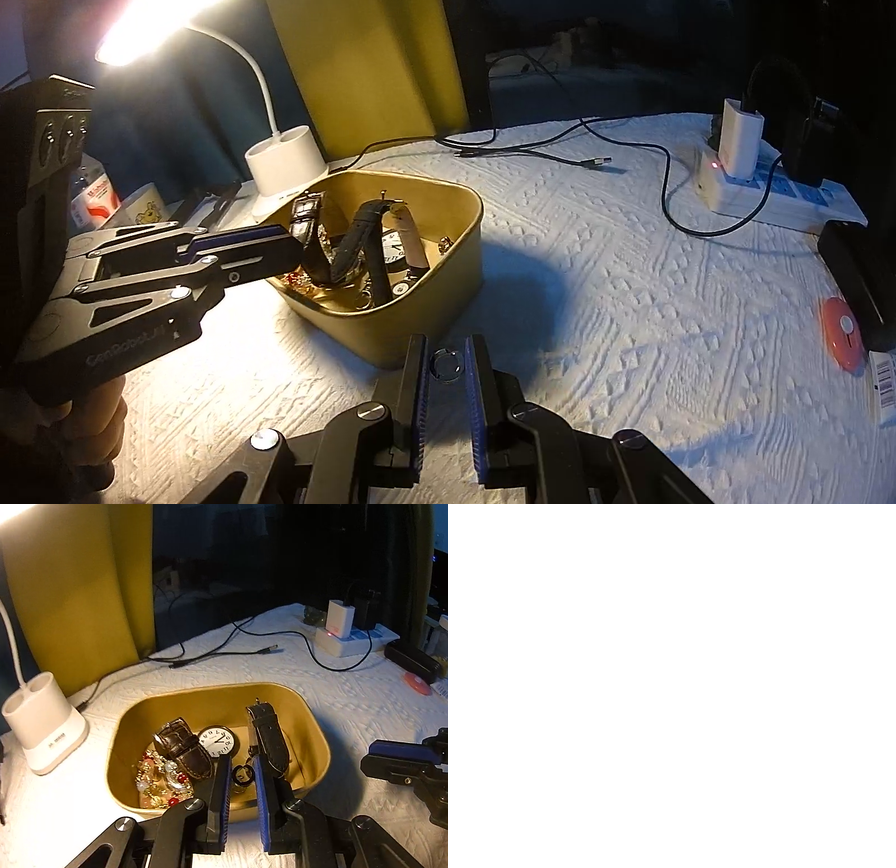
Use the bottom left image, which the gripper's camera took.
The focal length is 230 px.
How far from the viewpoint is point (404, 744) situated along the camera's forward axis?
12.0 centimetres

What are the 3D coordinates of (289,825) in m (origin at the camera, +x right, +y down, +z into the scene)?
(0.023, 0.050, 0.068)

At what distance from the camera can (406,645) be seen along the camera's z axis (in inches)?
12.86

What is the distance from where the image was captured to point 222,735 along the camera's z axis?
0.713ft

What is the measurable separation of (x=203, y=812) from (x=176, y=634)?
37.0cm

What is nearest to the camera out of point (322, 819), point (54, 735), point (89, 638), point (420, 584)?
point (322, 819)

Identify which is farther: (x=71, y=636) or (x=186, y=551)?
(x=186, y=551)

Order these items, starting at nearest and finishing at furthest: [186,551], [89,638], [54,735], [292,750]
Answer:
[292,750] → [54,735] → [89,638] → [186,551]

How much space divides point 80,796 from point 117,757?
0.080m

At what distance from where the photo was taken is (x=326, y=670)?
1.040ft

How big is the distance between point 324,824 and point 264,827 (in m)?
0.022

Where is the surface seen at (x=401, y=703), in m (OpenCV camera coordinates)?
(0.247, 0.020, 0.246)

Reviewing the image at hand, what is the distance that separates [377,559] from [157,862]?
1.003 metres

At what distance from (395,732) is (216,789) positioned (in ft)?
0.783

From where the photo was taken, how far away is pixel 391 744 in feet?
0.418

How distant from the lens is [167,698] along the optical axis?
208 mm

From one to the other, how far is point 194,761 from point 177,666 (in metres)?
0.232

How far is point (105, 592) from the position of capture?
265mm

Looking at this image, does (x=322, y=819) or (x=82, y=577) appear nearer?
(x=322, y=819)

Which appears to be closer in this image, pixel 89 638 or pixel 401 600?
pixel 89 638

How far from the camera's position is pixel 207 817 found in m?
0.074

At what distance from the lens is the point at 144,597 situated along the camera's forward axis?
32.4 cm

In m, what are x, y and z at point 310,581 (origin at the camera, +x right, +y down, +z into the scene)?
(0.286, -0.359, 0.671)
